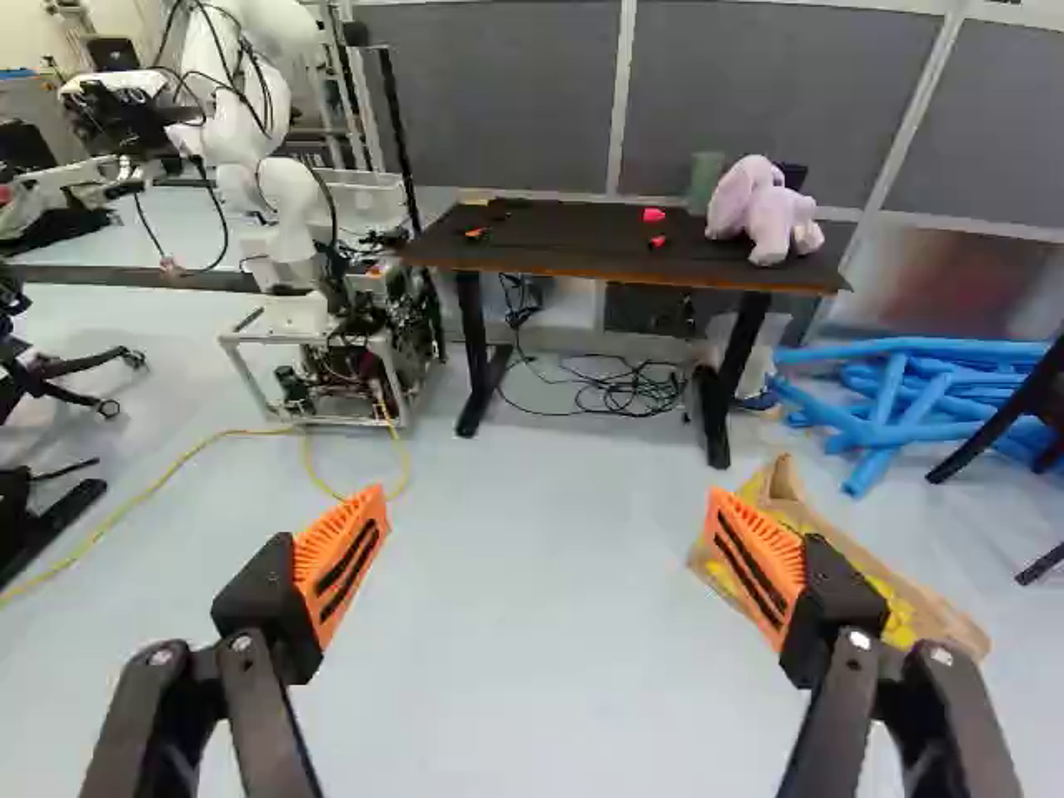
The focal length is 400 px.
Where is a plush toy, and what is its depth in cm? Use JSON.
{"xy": [752, 200], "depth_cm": 100.3}
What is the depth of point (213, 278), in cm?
254.2
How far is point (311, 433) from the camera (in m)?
1.494
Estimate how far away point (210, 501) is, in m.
1.253
